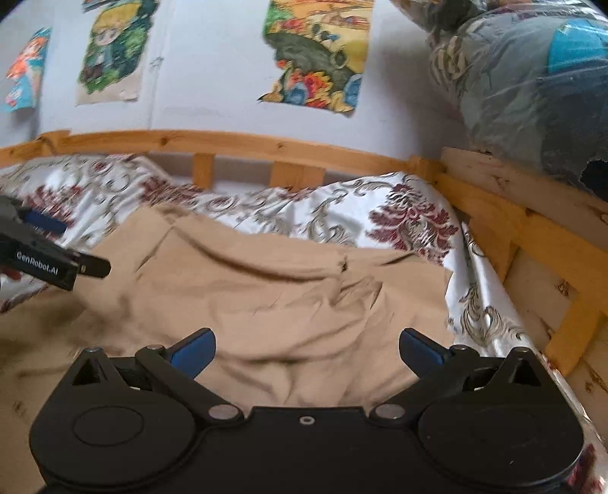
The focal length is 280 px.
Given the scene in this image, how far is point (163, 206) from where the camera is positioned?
1.499ft

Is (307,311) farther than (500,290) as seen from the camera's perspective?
No

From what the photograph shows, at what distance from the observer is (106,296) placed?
308mm

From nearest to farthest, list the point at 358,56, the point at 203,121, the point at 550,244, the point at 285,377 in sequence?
the point at 285,377, the point at 550,244, the point at 358,56, the point at 203,121

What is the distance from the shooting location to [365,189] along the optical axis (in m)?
0.528

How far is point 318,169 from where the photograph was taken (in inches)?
24.48

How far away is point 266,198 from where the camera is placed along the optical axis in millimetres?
591

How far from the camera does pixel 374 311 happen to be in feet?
0.922

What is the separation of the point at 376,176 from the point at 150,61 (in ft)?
2.235

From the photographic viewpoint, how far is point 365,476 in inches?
1.49

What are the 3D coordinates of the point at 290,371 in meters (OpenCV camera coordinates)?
(-0.015, 0.095, 0.235)

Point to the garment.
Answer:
[266,300]

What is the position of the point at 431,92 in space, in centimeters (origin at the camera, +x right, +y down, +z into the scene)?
(32.3, -44.5, 59.3)

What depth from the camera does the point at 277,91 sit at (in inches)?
23.77

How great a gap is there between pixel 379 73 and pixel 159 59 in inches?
23.05

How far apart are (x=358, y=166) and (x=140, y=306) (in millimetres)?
533

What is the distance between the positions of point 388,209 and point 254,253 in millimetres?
236

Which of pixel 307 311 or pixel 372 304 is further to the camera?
pixel 372 304
